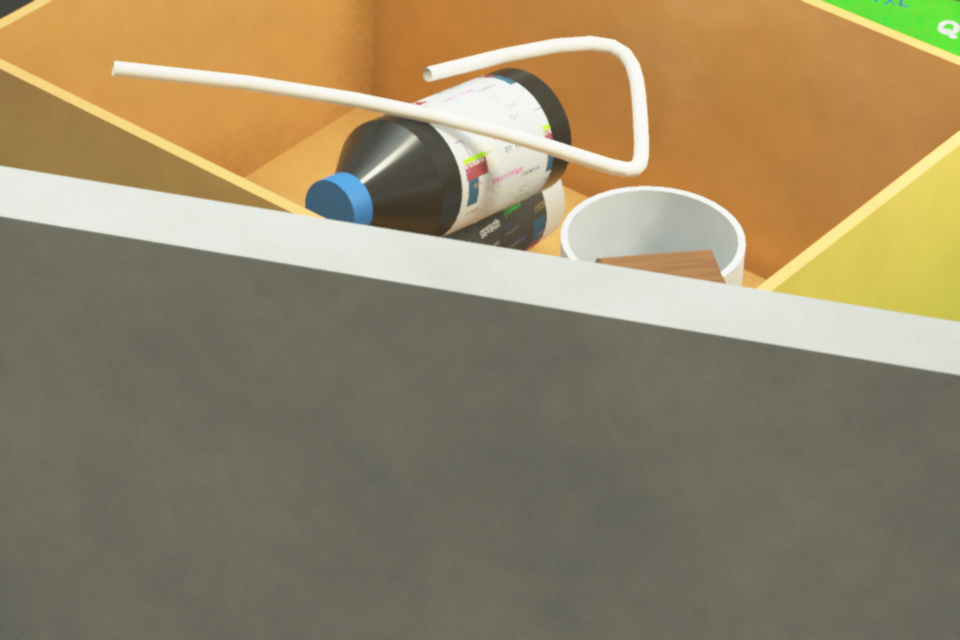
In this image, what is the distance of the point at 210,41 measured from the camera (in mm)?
1642

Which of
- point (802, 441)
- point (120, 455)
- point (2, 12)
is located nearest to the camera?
point (802, 441)

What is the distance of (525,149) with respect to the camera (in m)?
1.543

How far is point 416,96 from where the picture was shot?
5.759ft

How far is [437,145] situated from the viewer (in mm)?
1500

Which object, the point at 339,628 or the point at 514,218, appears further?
the point at 514,218

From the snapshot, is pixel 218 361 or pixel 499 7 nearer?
pixel 218 361

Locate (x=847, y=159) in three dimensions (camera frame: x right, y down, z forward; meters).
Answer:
(0.179, -0.078, 1.575)

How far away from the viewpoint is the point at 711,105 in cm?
161.7

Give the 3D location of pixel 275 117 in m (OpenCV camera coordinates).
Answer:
(-0.109, -0.108, 1.713)

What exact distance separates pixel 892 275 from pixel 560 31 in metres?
0.288

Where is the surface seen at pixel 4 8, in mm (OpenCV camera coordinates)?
(-446, -292, 3028)

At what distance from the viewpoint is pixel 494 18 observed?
5.539ft

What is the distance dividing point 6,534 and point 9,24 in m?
0.724

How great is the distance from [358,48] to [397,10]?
0.108ft

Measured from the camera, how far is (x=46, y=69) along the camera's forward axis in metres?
1.547

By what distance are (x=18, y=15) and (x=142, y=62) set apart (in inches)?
3.94

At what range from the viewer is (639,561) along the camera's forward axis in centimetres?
77.6

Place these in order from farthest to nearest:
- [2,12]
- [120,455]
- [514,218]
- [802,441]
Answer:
[2,12] → [514,218] → [120,455] → [802,441]

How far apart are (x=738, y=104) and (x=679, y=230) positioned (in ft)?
0.253

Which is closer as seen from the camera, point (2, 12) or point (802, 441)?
point (802, 441)

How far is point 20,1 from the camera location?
303.9 centimetres

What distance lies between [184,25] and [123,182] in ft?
0.595
